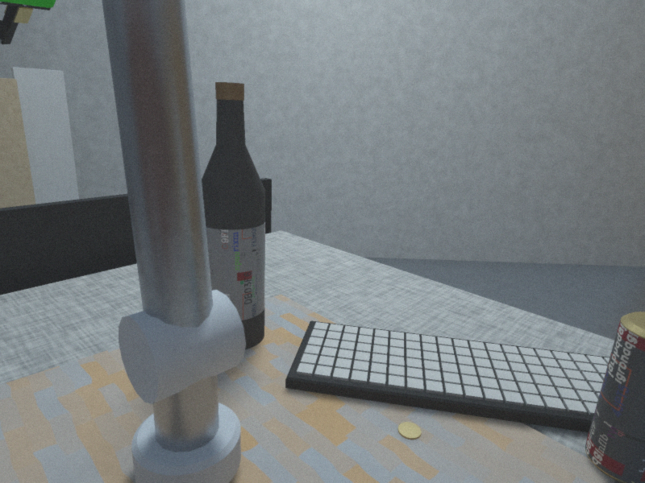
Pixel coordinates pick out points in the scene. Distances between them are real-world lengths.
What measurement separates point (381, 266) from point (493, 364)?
355 millimetres

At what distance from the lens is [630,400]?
337mm

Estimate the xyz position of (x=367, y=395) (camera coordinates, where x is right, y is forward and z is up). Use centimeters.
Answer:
(4.5, 43.9, -15.5)

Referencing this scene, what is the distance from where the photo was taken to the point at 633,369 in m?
0.333

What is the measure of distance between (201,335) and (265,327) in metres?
0.281

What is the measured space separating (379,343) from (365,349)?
24 millimetres

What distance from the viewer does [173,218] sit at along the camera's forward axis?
0.278 metres

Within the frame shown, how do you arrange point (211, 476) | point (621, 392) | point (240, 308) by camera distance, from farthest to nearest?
1. point (240, 308)
2. point (621, 392)
3. point (211, 476)

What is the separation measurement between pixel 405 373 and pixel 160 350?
27.7 centimetres

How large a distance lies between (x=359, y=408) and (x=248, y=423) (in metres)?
0.108

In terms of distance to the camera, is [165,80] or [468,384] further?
[468,384]

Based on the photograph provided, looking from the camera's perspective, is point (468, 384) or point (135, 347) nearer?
point (135, 347)

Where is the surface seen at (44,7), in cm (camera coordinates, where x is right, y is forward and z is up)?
(-36.8, 58.0, 31.1)

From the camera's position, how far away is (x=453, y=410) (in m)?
0.427

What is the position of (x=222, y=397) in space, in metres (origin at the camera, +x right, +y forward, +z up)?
(-0.100, 0.437, -0.156)

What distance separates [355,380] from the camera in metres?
0.447

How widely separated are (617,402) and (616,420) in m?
0.015

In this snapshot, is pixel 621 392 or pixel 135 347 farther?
pixel 621 392

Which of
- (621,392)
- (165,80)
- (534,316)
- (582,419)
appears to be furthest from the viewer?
(534,316)

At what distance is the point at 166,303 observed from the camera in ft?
0.948

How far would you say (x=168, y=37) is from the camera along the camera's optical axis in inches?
10.17

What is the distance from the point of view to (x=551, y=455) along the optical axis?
382mm

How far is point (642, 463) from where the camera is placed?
1.126 ft
